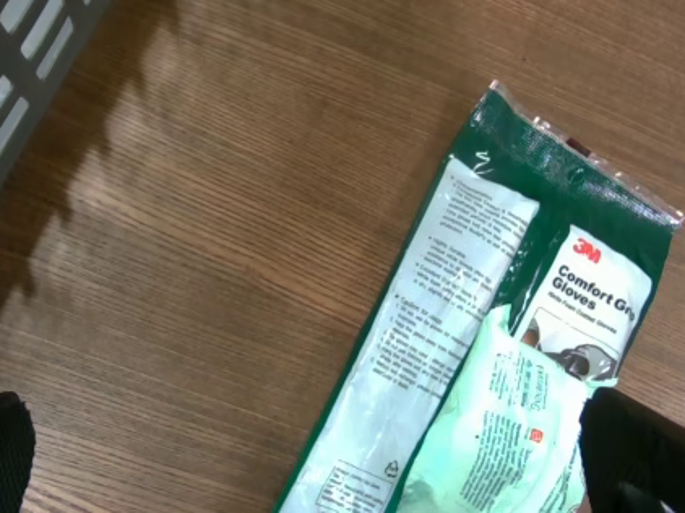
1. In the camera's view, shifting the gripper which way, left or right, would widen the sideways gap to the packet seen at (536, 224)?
left
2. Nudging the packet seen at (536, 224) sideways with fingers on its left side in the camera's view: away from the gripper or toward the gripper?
away from the gripper
